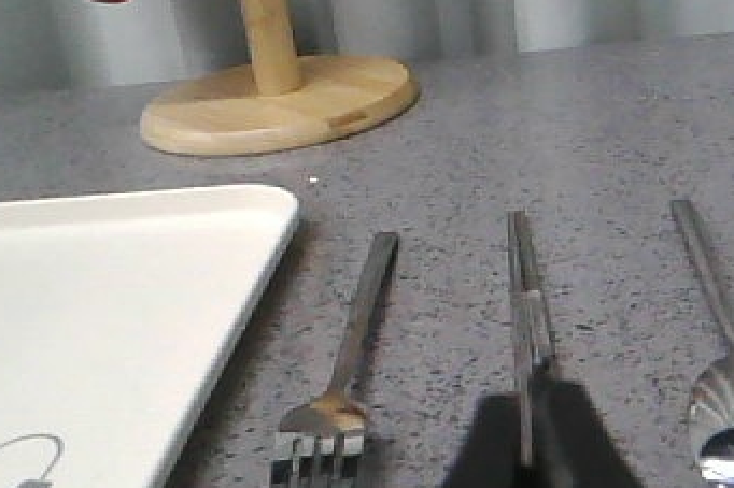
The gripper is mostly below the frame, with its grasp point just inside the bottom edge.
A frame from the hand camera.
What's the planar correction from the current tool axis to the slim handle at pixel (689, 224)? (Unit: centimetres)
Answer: 6.1 to the right; 8.5 down
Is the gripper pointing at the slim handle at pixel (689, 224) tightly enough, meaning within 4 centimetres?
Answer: no
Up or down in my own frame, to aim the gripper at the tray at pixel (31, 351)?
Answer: down
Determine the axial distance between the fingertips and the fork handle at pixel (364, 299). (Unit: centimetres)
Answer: 23.0
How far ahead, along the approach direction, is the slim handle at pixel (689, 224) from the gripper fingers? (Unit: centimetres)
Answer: 26.9
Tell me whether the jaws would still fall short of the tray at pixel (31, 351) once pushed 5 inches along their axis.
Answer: yes
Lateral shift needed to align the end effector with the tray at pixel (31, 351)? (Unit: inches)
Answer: 6.6 to the left
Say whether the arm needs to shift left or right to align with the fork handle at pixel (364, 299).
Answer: left
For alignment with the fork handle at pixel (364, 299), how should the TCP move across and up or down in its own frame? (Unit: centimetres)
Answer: 5.6 to the left; 9.7 down
